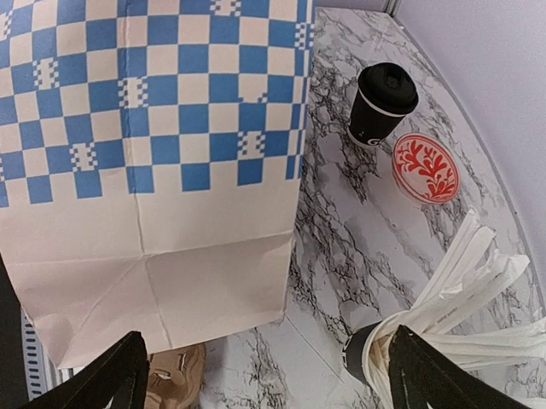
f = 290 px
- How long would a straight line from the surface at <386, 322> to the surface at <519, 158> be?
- 46.5 centimetres.
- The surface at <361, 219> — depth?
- 39.3 centimetres.
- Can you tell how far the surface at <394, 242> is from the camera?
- 38.1 centimetres.
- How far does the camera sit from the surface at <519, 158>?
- 41.7 centimetres.
